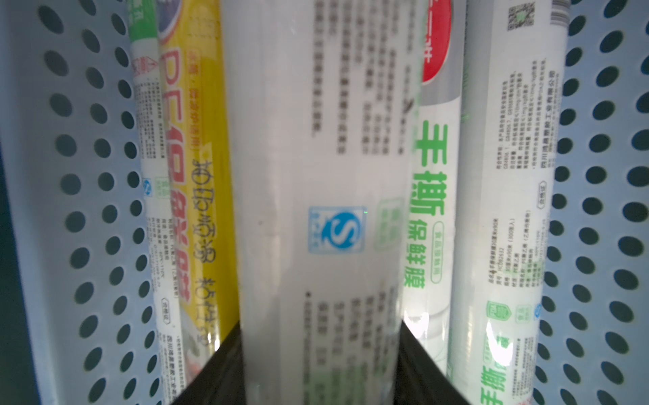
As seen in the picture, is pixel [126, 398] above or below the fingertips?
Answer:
below
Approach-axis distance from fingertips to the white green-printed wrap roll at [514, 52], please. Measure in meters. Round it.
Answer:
0.06
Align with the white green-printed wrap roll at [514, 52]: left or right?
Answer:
right
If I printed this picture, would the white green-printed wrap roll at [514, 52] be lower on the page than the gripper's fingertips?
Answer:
no
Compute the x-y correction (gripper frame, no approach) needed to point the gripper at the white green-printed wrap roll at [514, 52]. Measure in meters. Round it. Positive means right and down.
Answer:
0.09, -0.10
